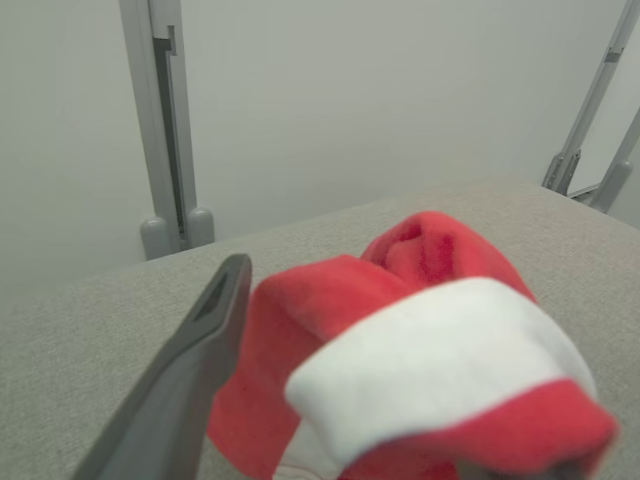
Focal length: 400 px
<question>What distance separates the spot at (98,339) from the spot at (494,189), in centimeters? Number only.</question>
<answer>42.9</answer>
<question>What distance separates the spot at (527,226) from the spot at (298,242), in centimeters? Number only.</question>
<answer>23.7</answer>
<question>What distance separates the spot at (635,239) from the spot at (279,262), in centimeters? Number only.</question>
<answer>37.8</answer>
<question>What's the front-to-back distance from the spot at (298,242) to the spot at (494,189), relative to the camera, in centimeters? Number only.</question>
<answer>12.4</answer>
